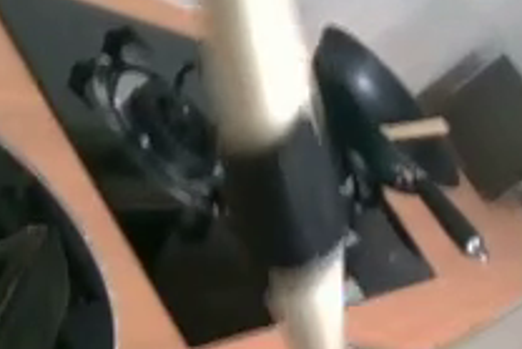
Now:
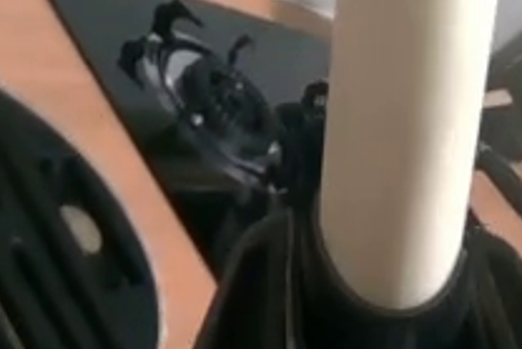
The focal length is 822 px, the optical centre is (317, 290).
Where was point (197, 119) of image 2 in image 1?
[144, 140]
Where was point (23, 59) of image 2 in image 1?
out of view
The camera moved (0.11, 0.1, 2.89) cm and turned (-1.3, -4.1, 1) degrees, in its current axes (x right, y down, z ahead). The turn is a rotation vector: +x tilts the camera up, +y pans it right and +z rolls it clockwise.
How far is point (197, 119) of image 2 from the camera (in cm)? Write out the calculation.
In image 1: (144, 140)
Lens distortion: small
With the camera's turn undone = (144, 140) rotated by (1.3, 4.1, -1) degrees = (201, 125)
Parallax in y = 125 - 119 = 6 px, too small to triangulate
Estimated depth ≈ 72.2 cm
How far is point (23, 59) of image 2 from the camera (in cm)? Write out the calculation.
In image 1: out of view, so can't triangulate
Estimated depth ≈ 64.7 cm
